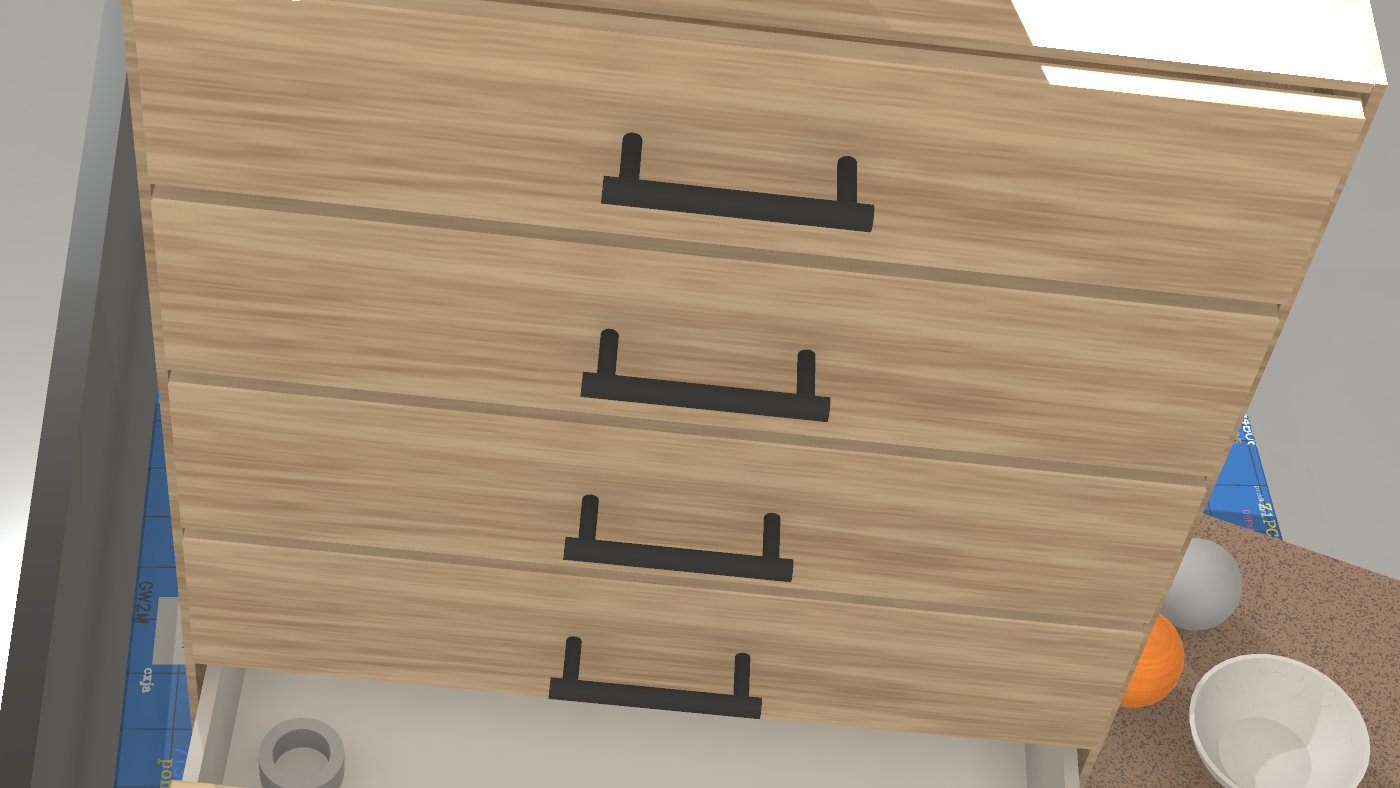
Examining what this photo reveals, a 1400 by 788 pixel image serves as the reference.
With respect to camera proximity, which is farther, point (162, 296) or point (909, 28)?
point (162, 296)

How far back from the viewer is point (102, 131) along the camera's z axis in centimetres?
147.9

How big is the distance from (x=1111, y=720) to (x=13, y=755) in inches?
22.26

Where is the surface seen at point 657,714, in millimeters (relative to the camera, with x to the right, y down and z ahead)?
(-25, 187, 1393)

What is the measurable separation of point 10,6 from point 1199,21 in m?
2.032

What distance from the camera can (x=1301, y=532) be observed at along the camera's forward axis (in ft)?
7.873

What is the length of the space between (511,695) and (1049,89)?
603mm

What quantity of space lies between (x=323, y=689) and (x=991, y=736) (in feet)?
1.276

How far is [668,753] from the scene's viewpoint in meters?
1.377

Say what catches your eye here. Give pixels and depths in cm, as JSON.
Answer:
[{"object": "ball", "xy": [1203, 587], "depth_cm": 144.4}]

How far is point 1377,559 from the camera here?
7.832 feet

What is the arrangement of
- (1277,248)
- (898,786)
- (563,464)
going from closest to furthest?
1. (1277,248)
2. (563,464)
3. (898,786)

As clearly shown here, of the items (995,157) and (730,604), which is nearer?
(995,157)

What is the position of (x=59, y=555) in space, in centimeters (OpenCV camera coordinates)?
(-34.0, 8.6, 126.9)

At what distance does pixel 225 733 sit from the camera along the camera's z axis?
52.11 inches

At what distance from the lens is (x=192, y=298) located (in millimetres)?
1035

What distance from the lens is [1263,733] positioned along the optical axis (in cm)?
143.5

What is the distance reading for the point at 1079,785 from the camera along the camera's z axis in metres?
1.290
